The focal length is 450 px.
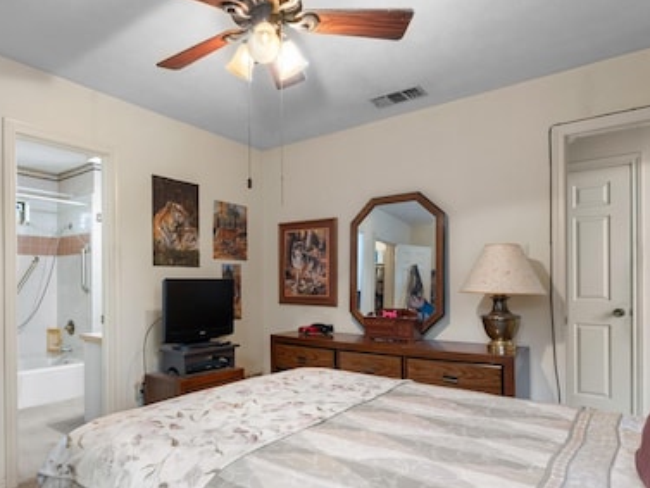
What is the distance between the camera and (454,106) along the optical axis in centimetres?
355

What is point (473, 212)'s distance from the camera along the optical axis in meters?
3.46

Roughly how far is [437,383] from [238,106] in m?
2.38

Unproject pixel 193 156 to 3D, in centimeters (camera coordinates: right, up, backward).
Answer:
(-113, 74, -369)

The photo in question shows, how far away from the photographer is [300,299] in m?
4.09

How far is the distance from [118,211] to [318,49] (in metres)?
1.69

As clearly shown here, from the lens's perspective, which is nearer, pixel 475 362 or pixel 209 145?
pixel 475 362

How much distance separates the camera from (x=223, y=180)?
13.1 feet

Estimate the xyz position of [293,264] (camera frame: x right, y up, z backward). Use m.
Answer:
(-0.32, -0.20, -4.14)

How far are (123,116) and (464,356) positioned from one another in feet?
9.17

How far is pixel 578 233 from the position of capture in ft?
13.3

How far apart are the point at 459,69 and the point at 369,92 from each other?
554mm

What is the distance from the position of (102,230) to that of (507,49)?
9.04 feet

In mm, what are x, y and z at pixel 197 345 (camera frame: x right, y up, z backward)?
(-995, -789, -3273)

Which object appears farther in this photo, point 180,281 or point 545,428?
point 180,281

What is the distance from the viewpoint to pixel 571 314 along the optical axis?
4009mm

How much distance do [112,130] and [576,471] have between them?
10.1ft

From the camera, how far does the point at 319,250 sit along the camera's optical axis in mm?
4016

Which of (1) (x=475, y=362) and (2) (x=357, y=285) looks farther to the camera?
(2) (x=357, y=285)

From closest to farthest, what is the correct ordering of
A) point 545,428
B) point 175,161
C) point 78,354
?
point 545,428, point 175,161, point 78,354

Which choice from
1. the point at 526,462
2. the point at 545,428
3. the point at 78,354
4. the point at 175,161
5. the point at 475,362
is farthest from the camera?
the point at 78,354

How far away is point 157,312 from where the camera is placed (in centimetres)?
328

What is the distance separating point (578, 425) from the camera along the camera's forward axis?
1.61m
